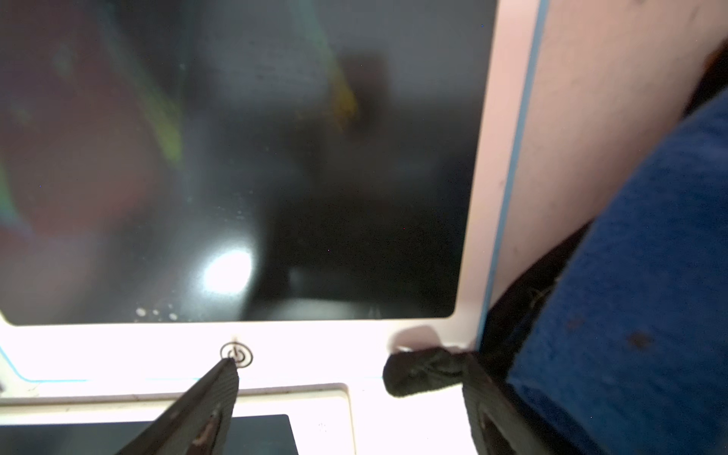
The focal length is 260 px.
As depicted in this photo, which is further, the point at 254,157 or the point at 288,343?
the point at 288,343

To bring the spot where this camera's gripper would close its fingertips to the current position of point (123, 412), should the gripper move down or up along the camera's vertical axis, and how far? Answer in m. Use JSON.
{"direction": "down", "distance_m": 0.032}

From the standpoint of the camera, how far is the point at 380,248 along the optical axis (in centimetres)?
8.6

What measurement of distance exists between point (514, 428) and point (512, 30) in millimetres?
93

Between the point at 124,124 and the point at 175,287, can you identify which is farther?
the point at 175,287

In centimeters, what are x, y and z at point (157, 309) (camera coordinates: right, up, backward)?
(-7.8, -3.0, -9.9)

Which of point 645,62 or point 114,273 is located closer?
point 645,62

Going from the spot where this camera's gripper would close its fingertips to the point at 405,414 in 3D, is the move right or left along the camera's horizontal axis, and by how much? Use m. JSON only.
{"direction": "right", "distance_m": 0.022}

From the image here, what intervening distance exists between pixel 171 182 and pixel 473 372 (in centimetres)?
11.4

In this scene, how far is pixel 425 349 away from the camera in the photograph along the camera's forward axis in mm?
103

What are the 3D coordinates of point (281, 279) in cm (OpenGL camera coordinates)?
(-2.8, -1.7, -9.2)

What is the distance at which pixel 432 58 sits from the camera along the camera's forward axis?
2.60 inches

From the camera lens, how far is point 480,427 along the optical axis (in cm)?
8.3

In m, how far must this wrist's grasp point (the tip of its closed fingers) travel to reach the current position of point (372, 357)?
0.01

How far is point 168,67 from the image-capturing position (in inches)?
2.70

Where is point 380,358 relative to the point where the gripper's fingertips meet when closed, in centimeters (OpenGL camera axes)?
(0.9, 0.0, -1.1)

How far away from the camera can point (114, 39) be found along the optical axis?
6.6 cm

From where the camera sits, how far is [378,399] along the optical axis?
0.12 m

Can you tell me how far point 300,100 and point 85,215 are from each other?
8.3 centimetres

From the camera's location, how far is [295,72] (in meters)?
0.07

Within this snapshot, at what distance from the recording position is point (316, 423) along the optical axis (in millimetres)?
121

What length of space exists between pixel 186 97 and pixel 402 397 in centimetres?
12.7

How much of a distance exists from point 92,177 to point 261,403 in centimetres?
10.5

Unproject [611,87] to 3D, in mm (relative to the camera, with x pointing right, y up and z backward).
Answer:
(68, 35, -68)

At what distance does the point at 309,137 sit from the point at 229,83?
0.03m
